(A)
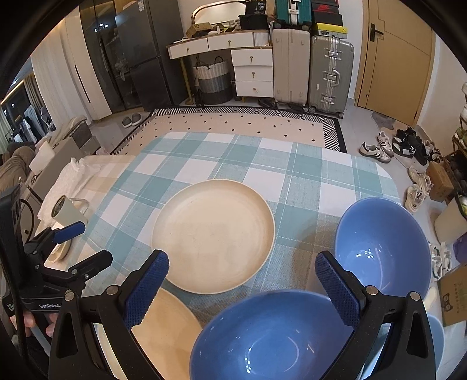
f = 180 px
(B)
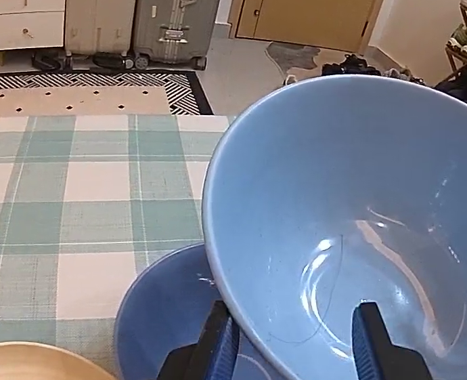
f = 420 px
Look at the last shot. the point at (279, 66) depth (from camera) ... 2081 mm
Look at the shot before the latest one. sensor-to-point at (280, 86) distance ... 1263 mm
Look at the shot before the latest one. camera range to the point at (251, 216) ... 278 mm
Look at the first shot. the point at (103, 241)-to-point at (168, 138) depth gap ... 186 mm
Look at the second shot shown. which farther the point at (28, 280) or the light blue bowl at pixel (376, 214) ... the point at (28, 280)
